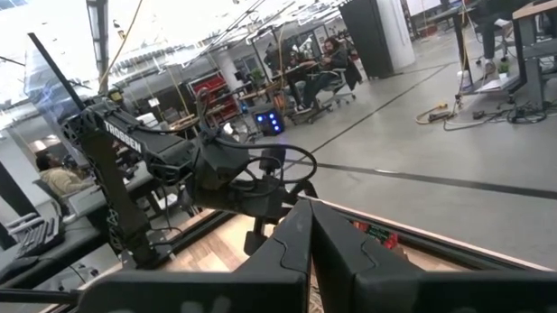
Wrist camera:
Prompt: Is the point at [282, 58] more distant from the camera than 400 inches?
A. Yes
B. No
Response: B

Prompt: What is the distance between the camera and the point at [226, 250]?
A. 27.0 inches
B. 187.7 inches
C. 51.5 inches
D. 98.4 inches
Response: A

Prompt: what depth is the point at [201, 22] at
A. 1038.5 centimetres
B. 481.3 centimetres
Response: B

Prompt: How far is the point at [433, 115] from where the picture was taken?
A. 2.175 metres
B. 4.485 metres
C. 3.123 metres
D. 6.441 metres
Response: C

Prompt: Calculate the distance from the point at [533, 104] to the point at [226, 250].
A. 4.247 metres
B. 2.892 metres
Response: B

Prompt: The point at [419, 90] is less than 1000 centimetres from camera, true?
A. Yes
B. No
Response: A

